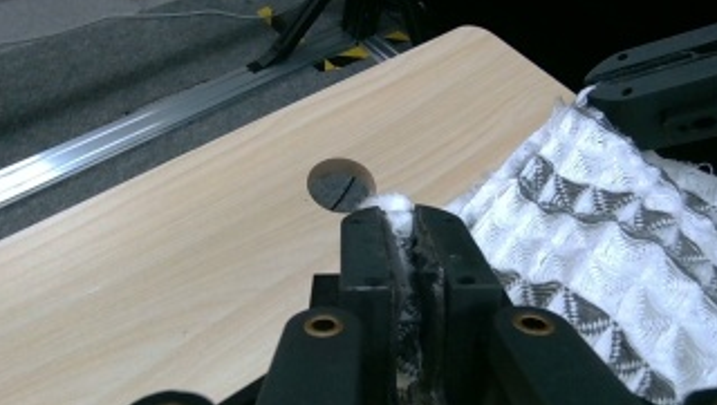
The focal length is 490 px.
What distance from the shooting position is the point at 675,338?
0.324 ft

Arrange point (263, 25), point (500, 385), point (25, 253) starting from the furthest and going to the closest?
point (263, 25) → point (25, 253) → point (500, 385)

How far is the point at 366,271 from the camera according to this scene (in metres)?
0.083

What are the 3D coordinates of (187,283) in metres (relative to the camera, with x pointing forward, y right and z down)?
(0.290, -0.103, 0.048)

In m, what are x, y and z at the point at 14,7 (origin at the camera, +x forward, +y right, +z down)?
(1.347, -0.951, -0.539)

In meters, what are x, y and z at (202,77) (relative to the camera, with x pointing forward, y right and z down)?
(1.309, -0.417, -0.336)

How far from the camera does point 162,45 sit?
135.0cm

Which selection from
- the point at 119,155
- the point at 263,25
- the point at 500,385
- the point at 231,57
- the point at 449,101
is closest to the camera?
the point at 500,385

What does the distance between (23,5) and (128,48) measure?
34.0 centimetres

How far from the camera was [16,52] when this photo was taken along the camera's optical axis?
1.252m

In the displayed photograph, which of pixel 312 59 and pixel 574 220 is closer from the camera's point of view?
pixel 574 220

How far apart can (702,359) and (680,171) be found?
0.062 m

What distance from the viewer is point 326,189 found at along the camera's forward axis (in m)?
0.360

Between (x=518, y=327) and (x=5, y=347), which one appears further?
(x=5, y=347)

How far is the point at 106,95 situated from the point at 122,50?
175 mm

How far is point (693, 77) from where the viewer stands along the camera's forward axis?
0.131 meters

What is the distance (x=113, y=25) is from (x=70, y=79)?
0.768ft

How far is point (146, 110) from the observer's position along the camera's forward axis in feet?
3.921

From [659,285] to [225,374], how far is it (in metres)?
0.223

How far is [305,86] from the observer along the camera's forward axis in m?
1.345

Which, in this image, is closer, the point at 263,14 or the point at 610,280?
the point at 610,280

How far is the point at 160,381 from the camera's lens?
0.256 metres

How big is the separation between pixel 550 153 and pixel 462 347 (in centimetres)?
8.0
